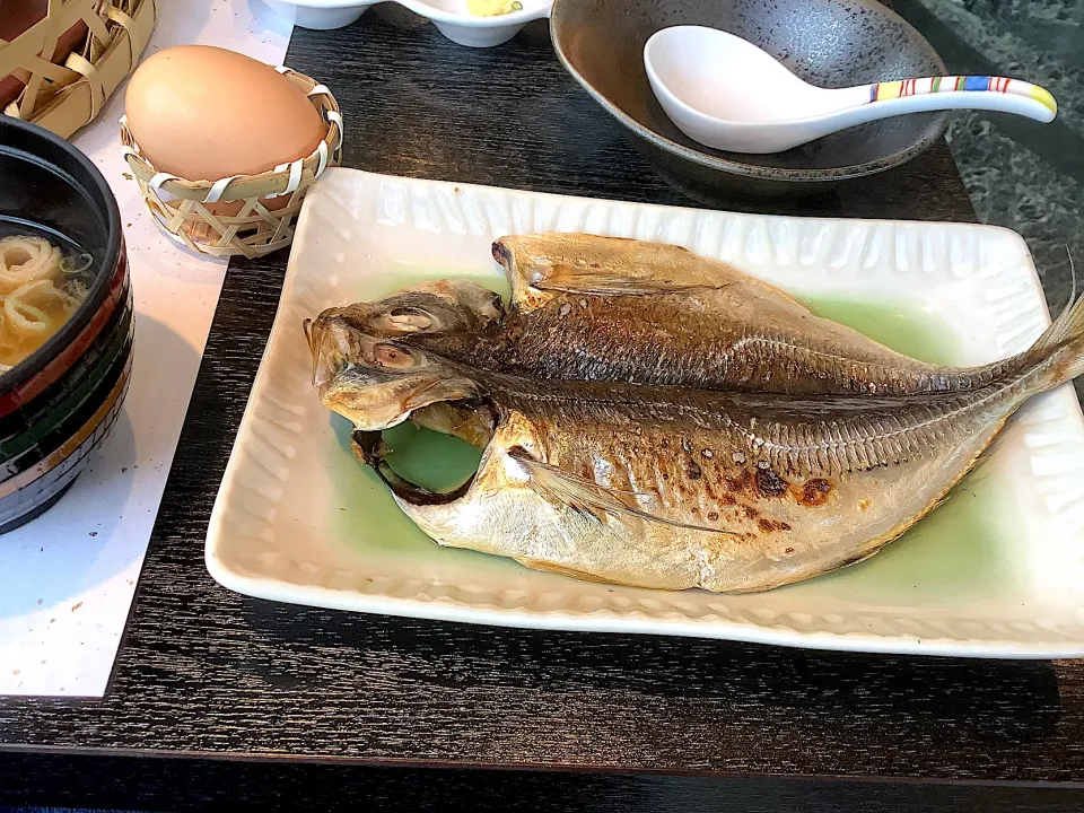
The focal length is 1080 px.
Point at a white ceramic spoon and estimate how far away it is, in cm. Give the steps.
Position in the image: (796, 107)
Edge pixels: (647, 77), (1057, 107)
Apparent span = sqrt((1057 - 647)^2 + (107 - 77)^2) = 411 px
True span ≈ 13.7 cm
Depth = focal length * true span / apparent span = 1080 * 13.7 / 411 = 36.0 cm
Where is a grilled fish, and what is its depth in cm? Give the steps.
Position in the image: (655, 324)
Edge pixels: (357, 306), (1016, 369)
Apparent span = sqrt((1016 - 357)^2 + (369 - 306)^2) = 662 px
True span ≈ 17.9 cm
Depth = focal length * true span / apparent span = 1080 * 17.9 / 662 = 29.2 cm
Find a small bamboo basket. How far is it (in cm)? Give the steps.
Position in the image: (247, 192)
Edge pixels: (159, 224), (340, 149)
Apparent span = sqrt((340 - 159)^2 + (224 - 149)^2) = 196 px
True span ≈ 5.5 cm
Depth = focal length * true span / apparent span = 1080 * 5.5 / 196 = 30.3 cm
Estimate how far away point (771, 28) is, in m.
0.381
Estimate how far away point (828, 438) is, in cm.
27.4
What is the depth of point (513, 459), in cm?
26.0
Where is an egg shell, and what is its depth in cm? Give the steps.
Position in the image: (217, 113)
Edge pixels: (124, 99), (323, 131)
Apparent span = sqrt((323 - 124)^2 + (131 - 99)^2) = 202 px
True span ≈ 5.6 cm
Depth = focal length * true span / apparent span = 1080 * 5.6 / 202 = 29.9 cm
